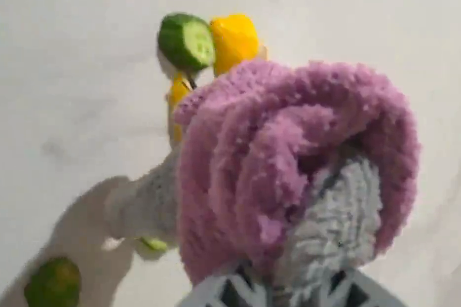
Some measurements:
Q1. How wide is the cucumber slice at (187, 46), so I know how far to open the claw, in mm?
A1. The cucumber slice at (187, 46) is roughly 25 millimeters across.

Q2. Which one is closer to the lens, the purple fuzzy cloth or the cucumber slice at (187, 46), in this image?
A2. Of the purple fuzzy cloth and the cucumber slice at (187, 46), the shallower in depth is the purple fuzzy cloth.

